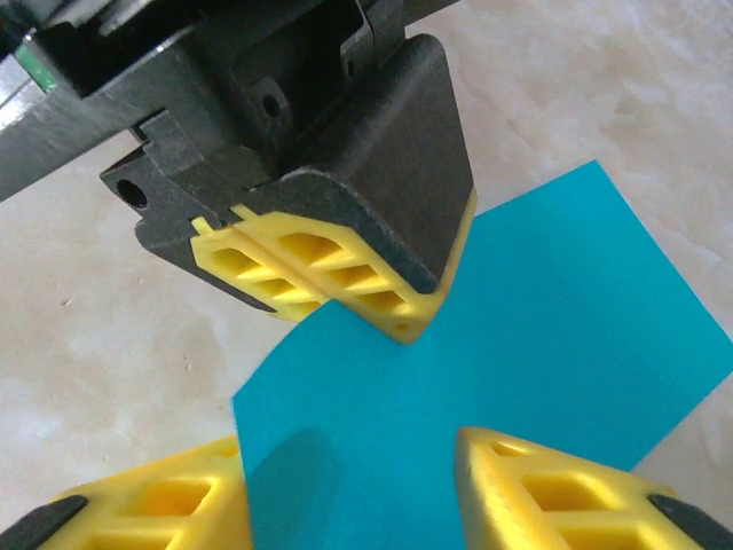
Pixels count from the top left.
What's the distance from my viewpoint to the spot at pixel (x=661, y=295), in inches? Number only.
7.1
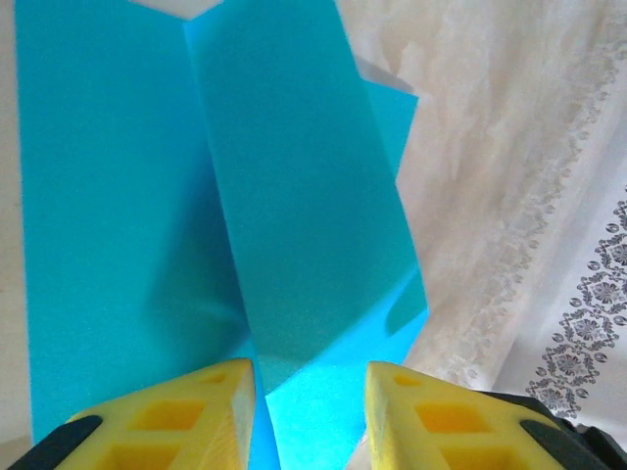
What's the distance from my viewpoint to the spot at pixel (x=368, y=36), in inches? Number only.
3.5
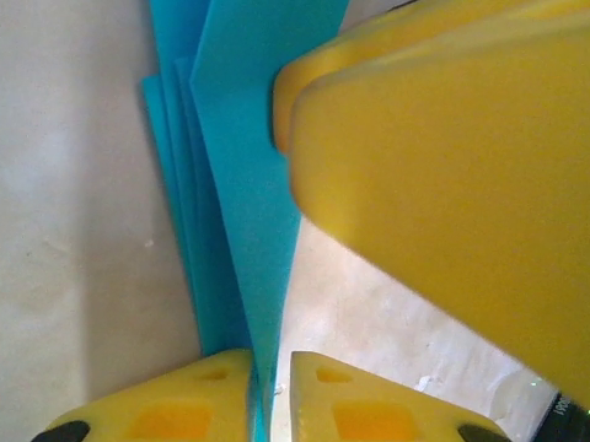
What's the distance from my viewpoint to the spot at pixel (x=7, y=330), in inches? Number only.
2.4
